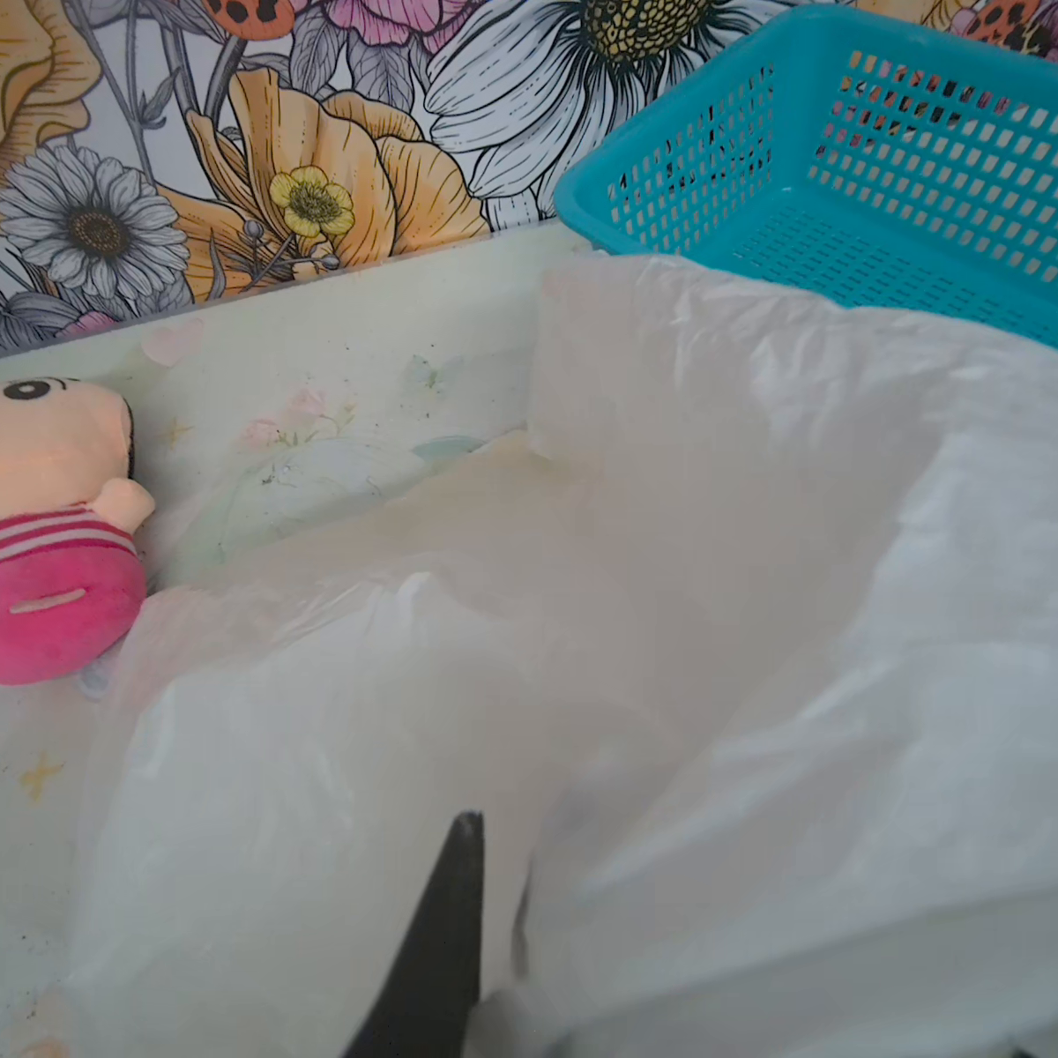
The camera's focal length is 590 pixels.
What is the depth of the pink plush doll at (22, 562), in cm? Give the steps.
True size ≈ 16.2 cm
Edges: (13, 382), (28, 682)
Apparent size = √((28 − 13)² + (682 − 382)²) = 300 px
Depth = focal length × true size ÷ apparent size = 590 × 16.2 ÷ 300 = 31.9 cm
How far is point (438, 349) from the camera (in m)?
0.44
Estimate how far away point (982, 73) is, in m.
0.36
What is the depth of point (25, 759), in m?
0.33
